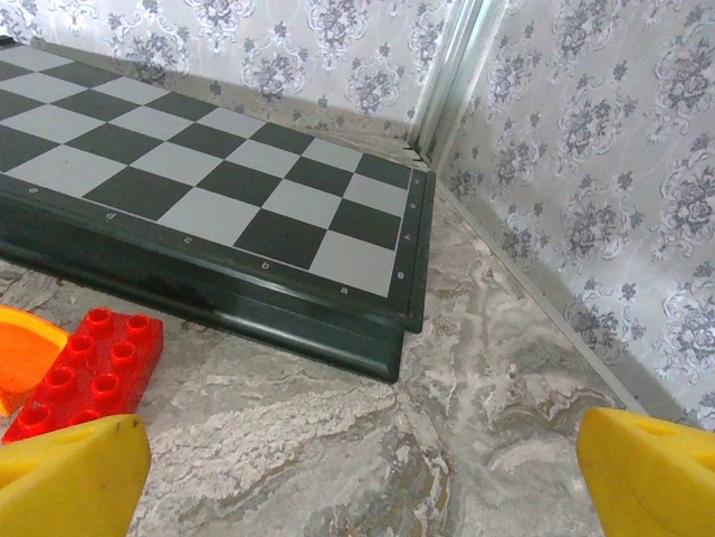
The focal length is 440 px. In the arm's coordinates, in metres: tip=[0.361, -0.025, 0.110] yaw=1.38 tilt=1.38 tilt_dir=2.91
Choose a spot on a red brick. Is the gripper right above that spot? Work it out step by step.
Red brick: at (84, 357)
Spot straight below the gripper: below the image
Offset right in the image ~ -0.095 m
Offset up in the image ~ 0.061 m
Image right, in the arm's axes = (cos(yaw), sin(yaw)) = (cos(1.38), sin(1.38)) = (0.190, 0.982)
Image up, in the arm's axes = (-sin(yaw), cos(yaw)) = (-0.982, 0.190)
Move = offset right * image right + offset up * image up = -0.095 * (0.190, 0.982) + 0.061 * (-0.982, 0.190) = (-0.078, -0.082) m
New position = tip + move = (0.361, -0.025) + (-0.078, -0.082) = (0.283, -0.107) m
Length of the move = sqrt((-0.078)**2 + (-0.082)**2) = 0.113 m
Lined up (within 0.02 m)? 0.113 >= 0.02, so no
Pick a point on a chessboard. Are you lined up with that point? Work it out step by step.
Chessboard: at (225, 191)
Spot straight below the gripper: below the image
Offset right in the image ~ -0.068 m
Offset up in the image ~ 0.173 m
Image right, in the arm's axes = (cos(yaw), sin(yaw)) = (cos(1.38), sin(1.38)) = (0.190, 0.982)
Image up, in the arm's axes = (-sin(yaw), cos(yaw)) = (-0.982, 0.190)
Move = offset right * image right + offset up * image up = -0.068 * (0.190, 0.982) + 0.173 * (-0.982, 0.190) = (-0.183, -0.034) m
New position = tip + move = (0.361, -0.025) + (-0.183, -0.034) = (0.178, -0.059) m
Length of the move = sqrt((-0.183)**2 + (-0.034)**2) = 0.186 m
Lined up (within 0.02 m)? 0.186 >= 0.02, so no
